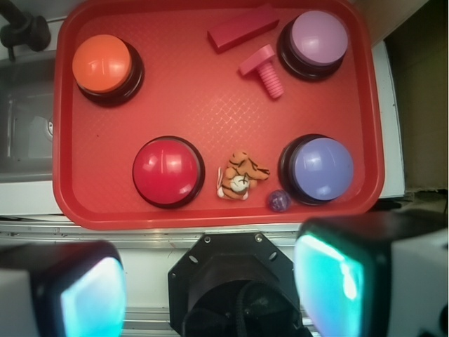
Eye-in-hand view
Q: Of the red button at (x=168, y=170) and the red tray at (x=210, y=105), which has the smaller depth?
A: Of the red button at (x=168, y=170) and the red tray at (x=210, y=105), the one in front from the camera's view is the red button.
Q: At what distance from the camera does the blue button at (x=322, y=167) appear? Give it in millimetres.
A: The camera sees the blue button at (x=322, y=167) at a depth of 256 mm.
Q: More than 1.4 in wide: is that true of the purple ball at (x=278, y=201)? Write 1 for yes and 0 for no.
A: 0
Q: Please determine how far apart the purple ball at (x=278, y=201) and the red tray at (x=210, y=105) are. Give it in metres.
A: The estimated distance from the red tray at (x=210, y=105) to the purple ball at (x=278, y=201) is 0.140 m.
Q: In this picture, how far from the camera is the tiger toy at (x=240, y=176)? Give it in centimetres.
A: The z-distance from the camera to the tiger toy at (x=240, y=176) is 25.5 cm.
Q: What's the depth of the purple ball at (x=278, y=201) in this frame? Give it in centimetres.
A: Relative to the camera, the purple ball at (x=278, y=201) sits at a depth of 26.3 cm.
